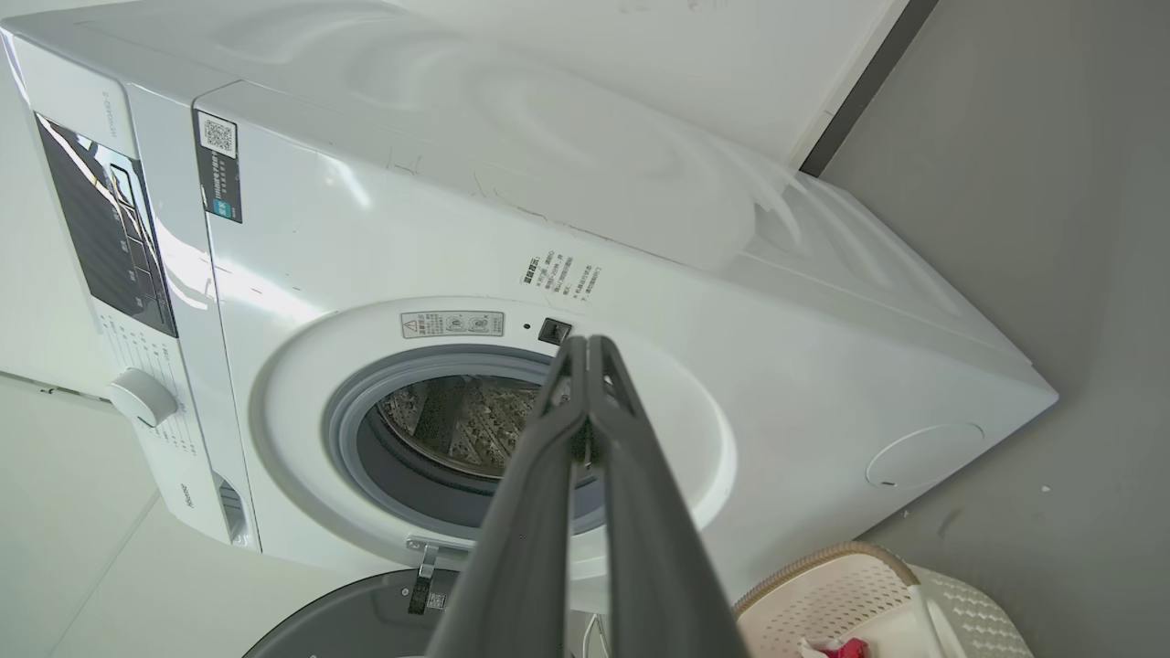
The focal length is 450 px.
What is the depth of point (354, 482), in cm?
50.6
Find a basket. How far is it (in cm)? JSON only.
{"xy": [851, 592], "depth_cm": 48.6}
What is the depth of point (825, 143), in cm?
83.9
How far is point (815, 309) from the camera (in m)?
0.328
